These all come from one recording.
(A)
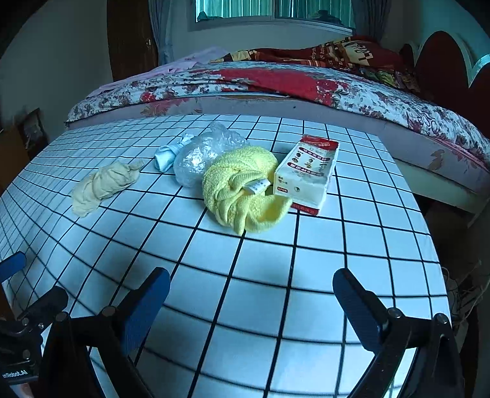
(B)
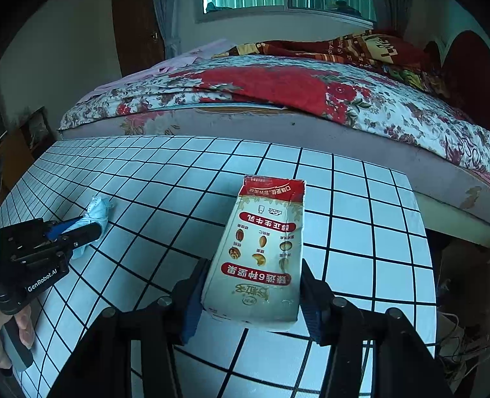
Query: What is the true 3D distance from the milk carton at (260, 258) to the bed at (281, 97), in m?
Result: ~0.284 m
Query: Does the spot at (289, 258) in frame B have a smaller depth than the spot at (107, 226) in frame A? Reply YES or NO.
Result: YES
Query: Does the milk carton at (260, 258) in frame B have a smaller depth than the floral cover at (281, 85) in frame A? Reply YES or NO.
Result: YES
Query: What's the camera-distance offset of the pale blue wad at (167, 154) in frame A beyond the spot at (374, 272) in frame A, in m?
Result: ~0.105 m
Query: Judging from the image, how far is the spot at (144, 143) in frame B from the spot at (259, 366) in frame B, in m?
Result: ~0.384 m
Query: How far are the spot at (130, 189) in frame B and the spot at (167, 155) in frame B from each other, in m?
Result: ~0.080 m
